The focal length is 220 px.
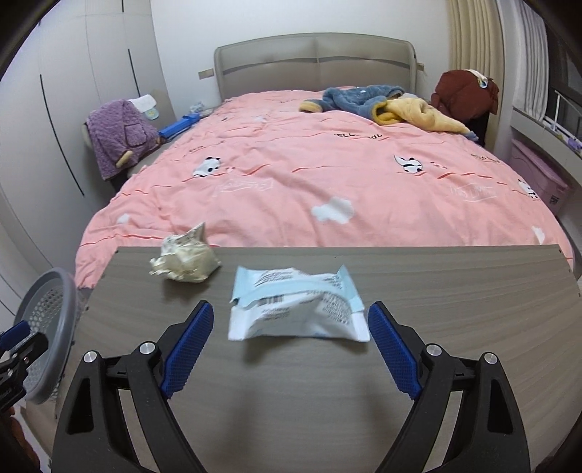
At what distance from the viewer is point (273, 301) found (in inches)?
6.33

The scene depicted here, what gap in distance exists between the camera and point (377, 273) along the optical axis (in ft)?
0.693

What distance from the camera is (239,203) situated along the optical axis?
44.8cm

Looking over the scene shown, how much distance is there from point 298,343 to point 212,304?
93mm

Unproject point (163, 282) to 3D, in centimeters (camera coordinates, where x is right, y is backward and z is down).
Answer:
(-15.0, -23.0, 4.6)

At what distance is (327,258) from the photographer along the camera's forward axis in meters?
0.231

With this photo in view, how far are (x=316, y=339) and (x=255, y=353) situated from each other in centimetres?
5.3

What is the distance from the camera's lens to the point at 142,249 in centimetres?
27.5

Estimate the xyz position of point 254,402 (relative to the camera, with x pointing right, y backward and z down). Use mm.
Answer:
(-28, -140, 123)

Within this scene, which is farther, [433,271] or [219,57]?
[219,57]

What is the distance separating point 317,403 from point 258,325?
0.076m

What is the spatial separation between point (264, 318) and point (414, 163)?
0.549m

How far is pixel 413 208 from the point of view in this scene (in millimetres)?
365

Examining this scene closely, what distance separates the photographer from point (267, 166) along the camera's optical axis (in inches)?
20.54

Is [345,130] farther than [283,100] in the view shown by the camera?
No

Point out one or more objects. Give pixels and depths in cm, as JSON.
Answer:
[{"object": "crumpled paper ball", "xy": [184, 262], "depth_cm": 19.9}, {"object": "grey wooden table", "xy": [327, 382], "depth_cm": 14.7}]

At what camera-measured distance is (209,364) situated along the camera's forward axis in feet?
0.537

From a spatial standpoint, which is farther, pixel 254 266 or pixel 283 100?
pixel 283 100
